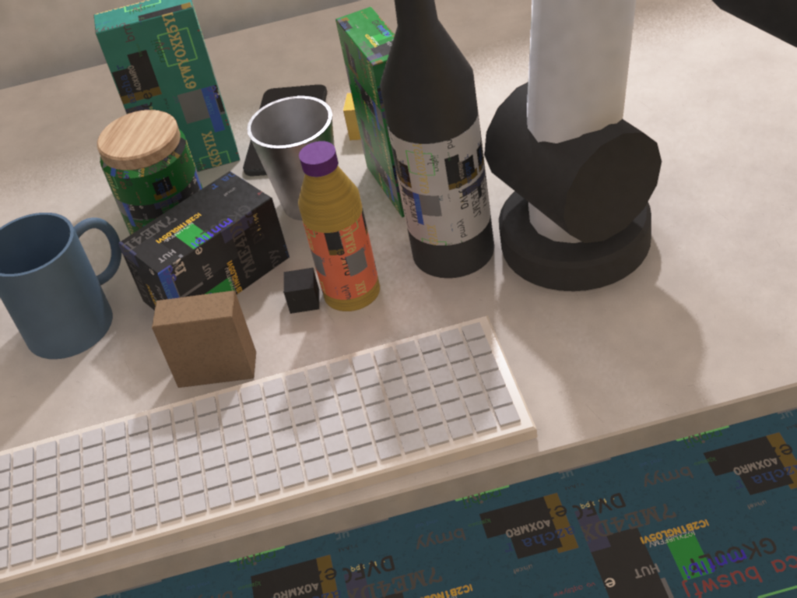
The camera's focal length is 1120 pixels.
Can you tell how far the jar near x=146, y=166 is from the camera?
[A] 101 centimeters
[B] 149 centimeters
[A] 101 centimeters
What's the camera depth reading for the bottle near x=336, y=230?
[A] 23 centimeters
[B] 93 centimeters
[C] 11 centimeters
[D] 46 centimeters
[B] 93 centimeters
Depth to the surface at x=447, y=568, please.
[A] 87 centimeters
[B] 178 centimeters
[B] 178 centimeters
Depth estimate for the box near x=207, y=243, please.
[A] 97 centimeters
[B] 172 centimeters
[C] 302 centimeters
[A] 97 centimeters
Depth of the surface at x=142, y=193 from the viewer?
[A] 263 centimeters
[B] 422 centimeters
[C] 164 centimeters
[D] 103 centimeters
[D] 103 centimeters
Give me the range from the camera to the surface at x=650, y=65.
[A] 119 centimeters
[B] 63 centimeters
[A] 119 centimeters
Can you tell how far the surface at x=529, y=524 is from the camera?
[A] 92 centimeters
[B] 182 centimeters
[B] 182 centimeters
